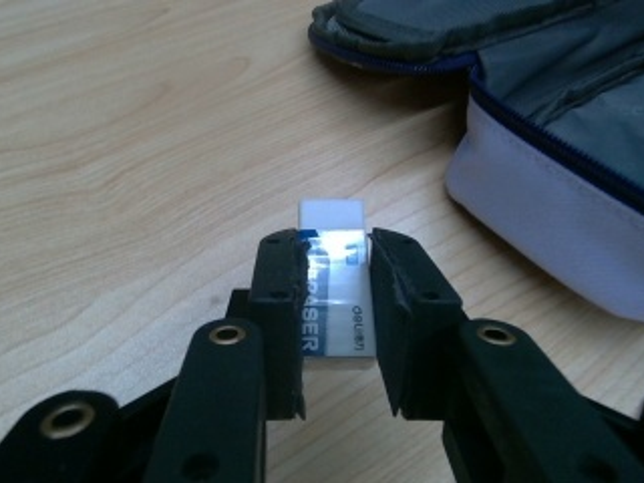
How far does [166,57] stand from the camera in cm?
21.7

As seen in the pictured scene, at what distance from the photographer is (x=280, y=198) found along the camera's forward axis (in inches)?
6.82

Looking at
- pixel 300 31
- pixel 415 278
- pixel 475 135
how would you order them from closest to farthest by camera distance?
pixel 415 278, pixel 475 135, pixel 300 31

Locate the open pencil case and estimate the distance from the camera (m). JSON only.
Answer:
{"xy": [590, 129], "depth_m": 0.194}

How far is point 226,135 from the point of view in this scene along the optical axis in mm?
190

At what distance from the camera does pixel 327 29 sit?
204mm

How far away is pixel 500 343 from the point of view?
71 millimetres

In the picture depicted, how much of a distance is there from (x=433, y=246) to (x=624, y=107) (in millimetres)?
117

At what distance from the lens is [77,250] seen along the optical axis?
15.4 centimetres

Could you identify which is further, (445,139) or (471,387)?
(445,139)

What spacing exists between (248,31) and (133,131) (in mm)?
90

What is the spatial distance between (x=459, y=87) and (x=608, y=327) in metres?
0.126

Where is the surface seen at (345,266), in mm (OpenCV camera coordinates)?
(6, 7, 116)

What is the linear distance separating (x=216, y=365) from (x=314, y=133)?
14.6 cm

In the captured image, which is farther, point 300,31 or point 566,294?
point 300,31

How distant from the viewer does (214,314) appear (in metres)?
0.144

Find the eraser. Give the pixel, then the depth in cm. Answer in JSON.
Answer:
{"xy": [333, 276], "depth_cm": 11.3}

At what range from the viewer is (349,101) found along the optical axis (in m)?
0.207

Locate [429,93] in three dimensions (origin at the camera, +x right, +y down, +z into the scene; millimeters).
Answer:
(51, -71, 213)
